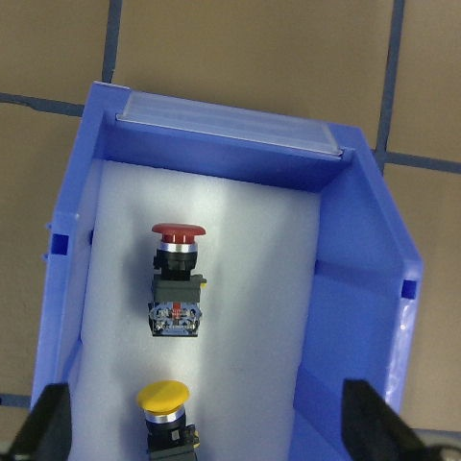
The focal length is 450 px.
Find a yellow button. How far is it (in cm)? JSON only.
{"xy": [161, 398], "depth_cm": 31.2}
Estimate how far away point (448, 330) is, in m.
0.40
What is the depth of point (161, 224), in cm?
32.5
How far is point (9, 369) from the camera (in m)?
0.36
